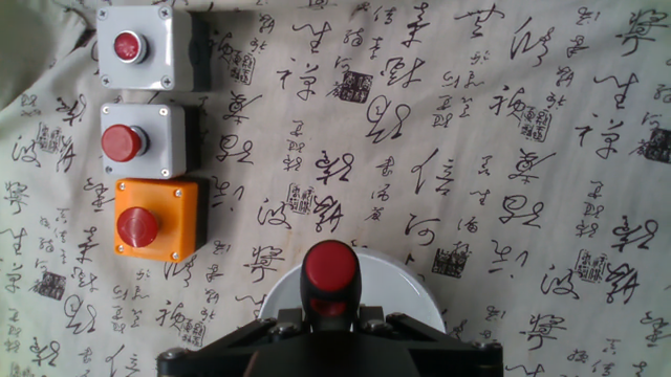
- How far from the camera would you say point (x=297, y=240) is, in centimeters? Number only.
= 51.9
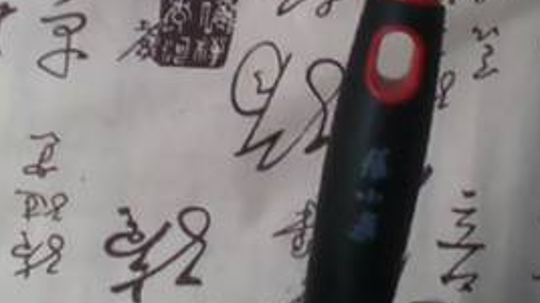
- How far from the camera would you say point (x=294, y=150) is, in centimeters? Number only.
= 35.1
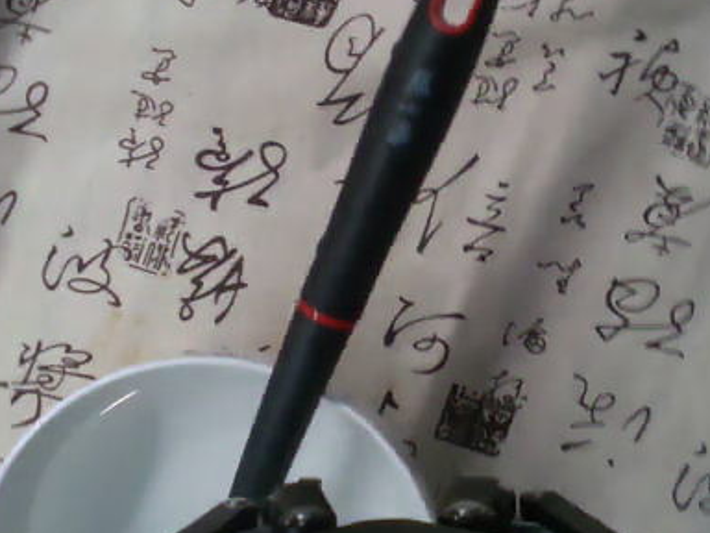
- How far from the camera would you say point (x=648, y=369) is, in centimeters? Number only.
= 37.8
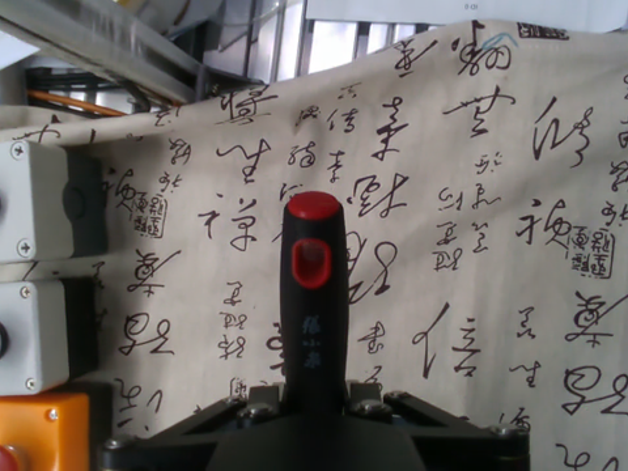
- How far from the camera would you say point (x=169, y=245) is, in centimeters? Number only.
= 43.0
